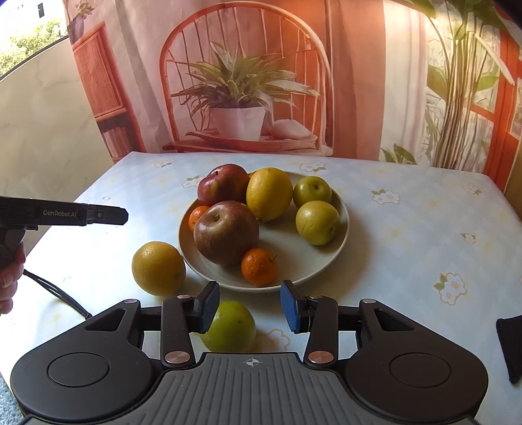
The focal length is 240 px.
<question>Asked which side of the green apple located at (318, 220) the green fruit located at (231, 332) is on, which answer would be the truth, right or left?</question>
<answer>Left.</answer>
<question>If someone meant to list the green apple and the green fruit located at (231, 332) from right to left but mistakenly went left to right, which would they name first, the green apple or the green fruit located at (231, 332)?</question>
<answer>The green fruit.</answer>
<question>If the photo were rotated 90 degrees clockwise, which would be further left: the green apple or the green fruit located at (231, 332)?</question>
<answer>The green fruit.</answer>
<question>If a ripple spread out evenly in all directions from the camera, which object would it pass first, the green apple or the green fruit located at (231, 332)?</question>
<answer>The green fruit.</answer>
